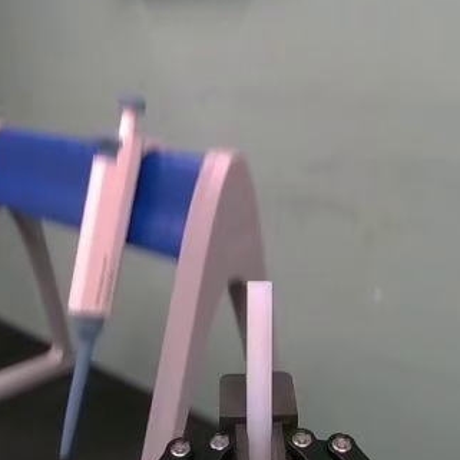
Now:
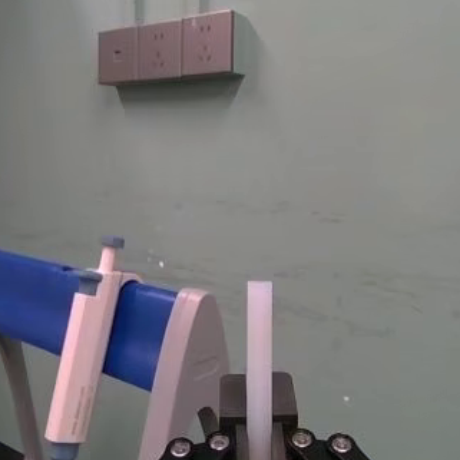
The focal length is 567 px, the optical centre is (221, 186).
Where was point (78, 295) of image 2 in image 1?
[97, 161]
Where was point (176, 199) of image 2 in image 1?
[200, 91]
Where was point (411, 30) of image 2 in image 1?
out of view
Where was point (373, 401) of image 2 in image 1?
[405, 293]
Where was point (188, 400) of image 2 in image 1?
[218, 267]
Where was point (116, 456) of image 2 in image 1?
[144, 350]
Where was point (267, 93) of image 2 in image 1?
out of view
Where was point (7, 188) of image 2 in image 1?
[26, 88]
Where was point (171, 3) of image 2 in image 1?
out of view
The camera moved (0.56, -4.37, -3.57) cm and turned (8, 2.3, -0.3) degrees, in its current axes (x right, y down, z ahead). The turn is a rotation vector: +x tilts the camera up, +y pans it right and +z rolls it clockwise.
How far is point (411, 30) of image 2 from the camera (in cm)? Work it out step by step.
Same point in image 1: out of view, so can't triangulate
Estimated depth ≈ 67.6 cm
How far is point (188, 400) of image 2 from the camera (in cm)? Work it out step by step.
Same point in image 1: (218, 267)
Lens distortion: small
Without the rotation = (218, 267) rotated by (-8, -2.3, 0.3) degrees = (194, 350)
Shift in y = 350 − 400 = -50 px
Pixels from centre = 350 − 186 = 164 px
Depth = (focal length × move down − pixels from centre × move ahead) ÷ shift = (567 × (-4.37) − 164 × (-3.57)) ÷ (-50) = (-2477.79 − (-585.48)) ÷ (-50) = -1892.31 ÷ (-50) = 37.8 cm
